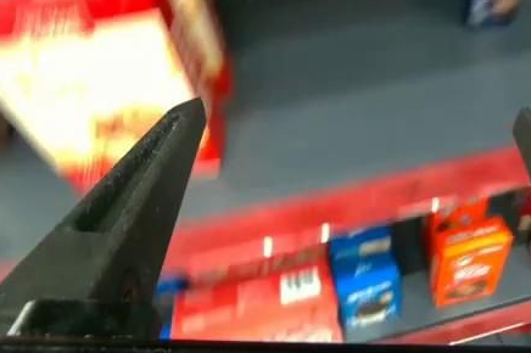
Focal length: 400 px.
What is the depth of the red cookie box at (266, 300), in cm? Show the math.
Real size ≈ 23.5 cm
Edge pixels: (177, 300), (335, 300)
Apparent size = 335 - 177 = 158 px
Distance from the camera = focal length × real size / apparent size = 400 × 23.5 / 158 = 59.5 cm
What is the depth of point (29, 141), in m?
0.464
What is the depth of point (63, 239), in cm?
7.3
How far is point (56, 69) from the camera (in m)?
0.323
